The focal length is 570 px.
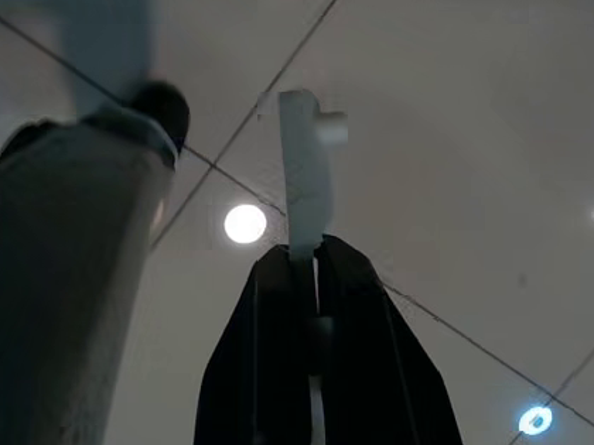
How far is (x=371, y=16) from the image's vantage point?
0.623 metres

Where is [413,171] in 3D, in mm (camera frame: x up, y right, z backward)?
(62, 138, -689)

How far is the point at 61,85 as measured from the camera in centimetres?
58.1

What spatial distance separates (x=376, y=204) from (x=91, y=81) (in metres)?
0.355

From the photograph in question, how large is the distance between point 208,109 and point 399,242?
0.932ft

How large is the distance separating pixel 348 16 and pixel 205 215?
27.5 cm

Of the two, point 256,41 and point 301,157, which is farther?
point 256,41

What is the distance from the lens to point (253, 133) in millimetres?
637

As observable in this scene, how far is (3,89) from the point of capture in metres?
0.570

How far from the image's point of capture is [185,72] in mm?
608

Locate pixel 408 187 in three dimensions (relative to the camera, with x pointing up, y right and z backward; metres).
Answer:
(0.044, 0.132, -0.694)

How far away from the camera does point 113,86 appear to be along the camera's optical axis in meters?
0.593

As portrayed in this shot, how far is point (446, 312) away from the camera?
30.20 inches

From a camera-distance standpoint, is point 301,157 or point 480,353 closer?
point 301,157

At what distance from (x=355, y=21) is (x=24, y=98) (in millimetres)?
368

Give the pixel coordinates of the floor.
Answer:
[484, 126]

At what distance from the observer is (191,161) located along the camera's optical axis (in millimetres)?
632
